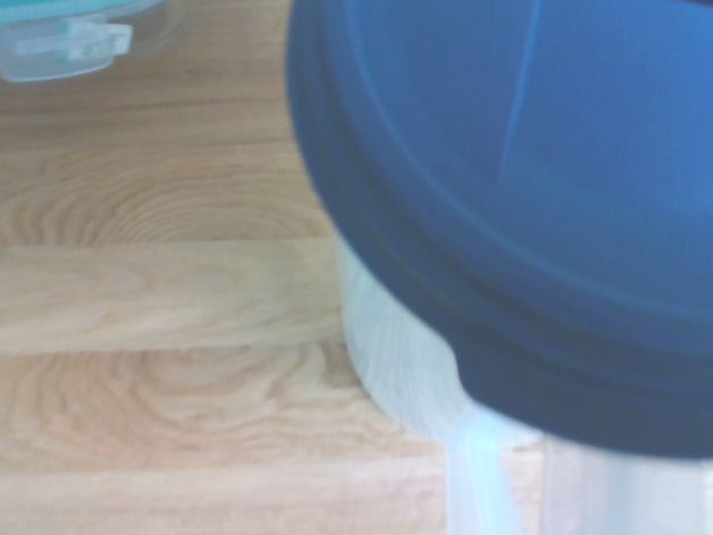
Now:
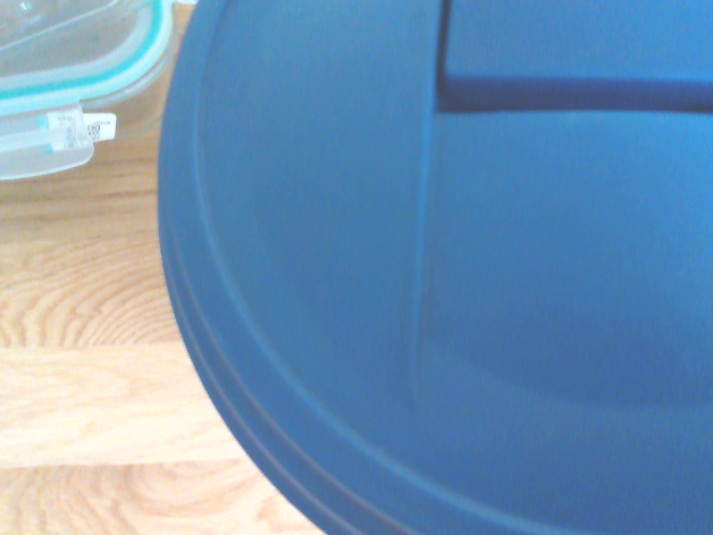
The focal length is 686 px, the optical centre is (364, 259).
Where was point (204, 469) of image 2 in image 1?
[217, 355]
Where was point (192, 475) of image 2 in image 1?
[205, 360]
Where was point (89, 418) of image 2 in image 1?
[106, 309]
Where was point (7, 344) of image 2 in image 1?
[26, 242]
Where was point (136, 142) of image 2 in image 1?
[147, 59]
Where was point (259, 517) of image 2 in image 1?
[268, 396]
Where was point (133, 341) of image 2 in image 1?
[147, 240]
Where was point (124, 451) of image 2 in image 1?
[140, 339]
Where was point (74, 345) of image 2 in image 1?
[91, 244]
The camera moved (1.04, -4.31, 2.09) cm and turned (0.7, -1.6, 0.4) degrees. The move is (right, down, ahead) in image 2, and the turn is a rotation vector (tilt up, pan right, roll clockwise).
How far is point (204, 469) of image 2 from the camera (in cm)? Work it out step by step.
Match in image 1: (217, 355)
Lens distortion: small
Corrected for the turn = (217, 355) rotated by (-0.7, 1.6, -0.4) degrees = (237, 364)
Shift in y = 364 - 469 = -105 px
Pixels from centre = 364 - 259 = 105 px
Depth = (focal length * move down - pixels from centre * move ahead) / shift = (686 * (-4.31) - 105 * 2.09) / (-105) = (-2956.66 - 219.45) / (-105) = -3176.11 / (-105) = 30.2 cm
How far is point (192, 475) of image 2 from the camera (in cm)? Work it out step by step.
Match in image 1: (205, 360)
Lens distortion: small
Corrected for the turn = (205, 360) rotated by (-0.7, 1.6, -0.4) degrees = (226, 369)
Shift in y = 369 - 475 = -106 px
Pixels from centre = 369 - 259 = 110 px
Depth = (focal length * move down - pixels from centre * move ahead) / shift = (686 * (-4.31) - 110 * 2.09) / (-106) = (-2956.66 - 229.9) / (-106) = -3186.56 / (-106) = 30.1 cm
